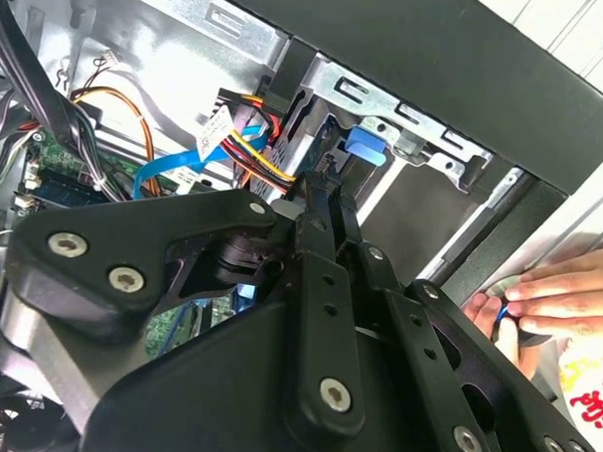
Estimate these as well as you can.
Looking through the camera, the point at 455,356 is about ten centimetres away.
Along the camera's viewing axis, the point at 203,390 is six centimetres out.
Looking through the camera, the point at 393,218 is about twenty-seven centimetres away.
